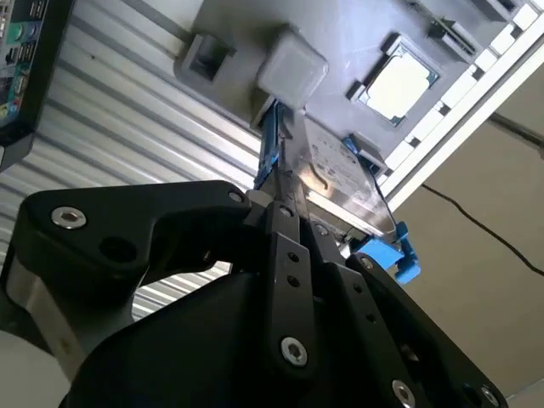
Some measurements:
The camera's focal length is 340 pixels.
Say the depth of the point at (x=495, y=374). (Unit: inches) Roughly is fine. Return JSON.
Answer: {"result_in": 81}
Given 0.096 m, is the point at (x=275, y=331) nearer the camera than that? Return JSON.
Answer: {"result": true}
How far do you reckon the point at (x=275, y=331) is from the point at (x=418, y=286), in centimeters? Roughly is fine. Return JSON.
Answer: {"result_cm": 174}
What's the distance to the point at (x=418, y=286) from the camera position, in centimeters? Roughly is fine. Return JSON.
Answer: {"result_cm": 161}
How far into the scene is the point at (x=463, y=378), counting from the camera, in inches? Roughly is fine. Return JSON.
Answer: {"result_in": 3}
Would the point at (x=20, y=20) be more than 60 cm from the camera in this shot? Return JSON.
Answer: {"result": false}
